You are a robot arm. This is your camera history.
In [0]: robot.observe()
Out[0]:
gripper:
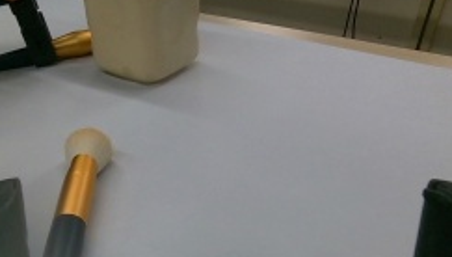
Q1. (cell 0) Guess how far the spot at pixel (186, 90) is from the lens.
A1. around 35.0cm

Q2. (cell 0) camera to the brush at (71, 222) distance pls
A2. around 18.5cm

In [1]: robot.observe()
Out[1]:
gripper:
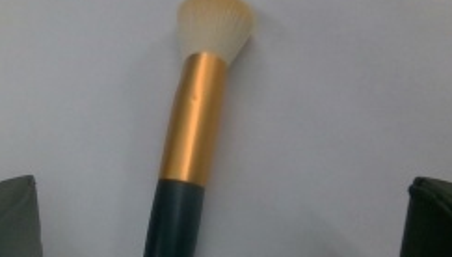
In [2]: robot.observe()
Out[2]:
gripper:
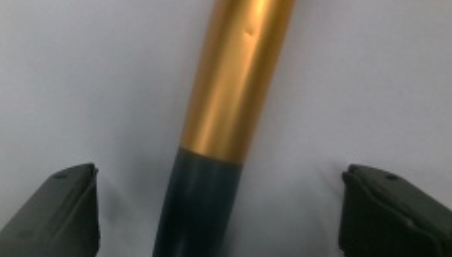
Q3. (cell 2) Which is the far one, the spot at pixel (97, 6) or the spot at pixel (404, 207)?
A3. the spot at pixel (97, 6)

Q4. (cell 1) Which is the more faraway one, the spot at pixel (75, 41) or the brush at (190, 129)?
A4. the spot at pixel (75, 41)

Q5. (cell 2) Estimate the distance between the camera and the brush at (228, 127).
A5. around 9.6cm

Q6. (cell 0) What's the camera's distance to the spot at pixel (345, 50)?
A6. around 43.8cm

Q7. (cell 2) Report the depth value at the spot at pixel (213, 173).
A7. around 9.6cm

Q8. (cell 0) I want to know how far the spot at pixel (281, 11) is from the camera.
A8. around 158.6cm

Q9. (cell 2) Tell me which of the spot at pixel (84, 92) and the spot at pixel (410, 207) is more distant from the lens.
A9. the spot at pixel (84, 92)

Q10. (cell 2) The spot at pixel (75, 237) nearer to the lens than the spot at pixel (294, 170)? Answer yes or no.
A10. yes

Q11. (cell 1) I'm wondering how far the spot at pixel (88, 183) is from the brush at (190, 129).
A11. around 4.9cm

